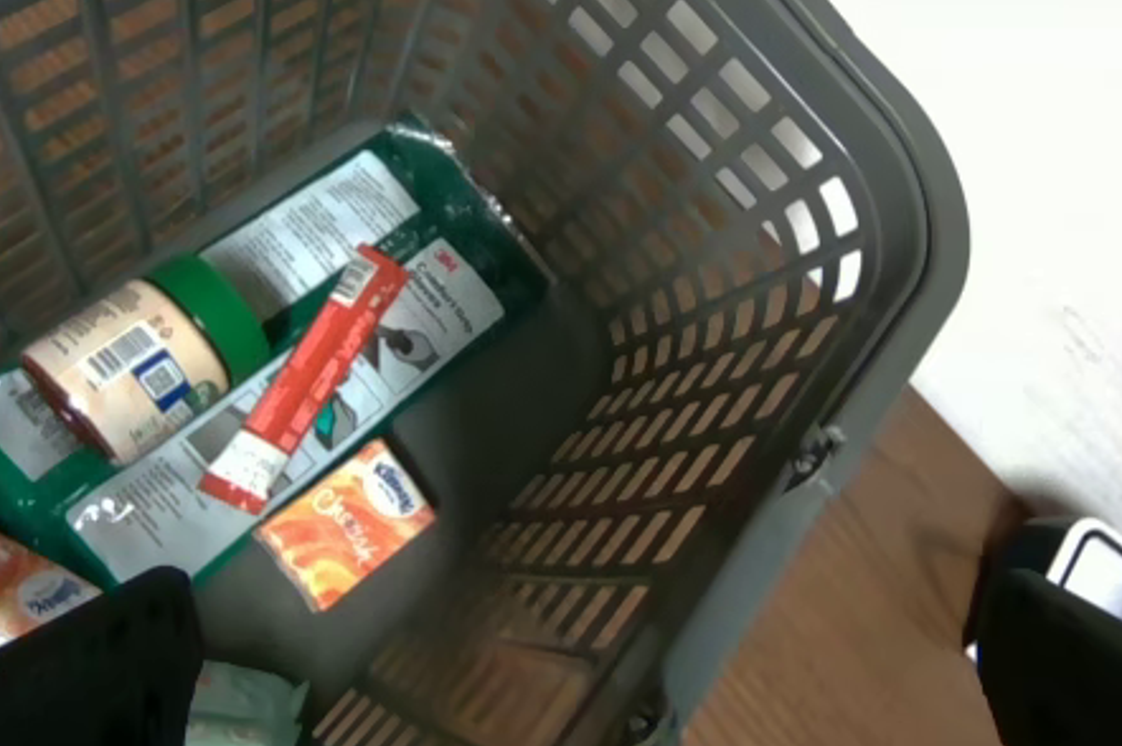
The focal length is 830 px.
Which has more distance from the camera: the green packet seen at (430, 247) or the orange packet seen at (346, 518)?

The green packet, it's more distant.

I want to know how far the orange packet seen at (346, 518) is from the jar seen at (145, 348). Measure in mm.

Approximately 125 millimeters.

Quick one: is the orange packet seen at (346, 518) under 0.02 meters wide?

No.

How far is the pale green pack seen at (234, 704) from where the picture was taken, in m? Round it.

I'd estimate 0.36 meters.

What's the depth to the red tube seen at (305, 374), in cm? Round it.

43 centimeters, roughly.

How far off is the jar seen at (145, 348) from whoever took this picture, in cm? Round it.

Roughly 35 centimeters.

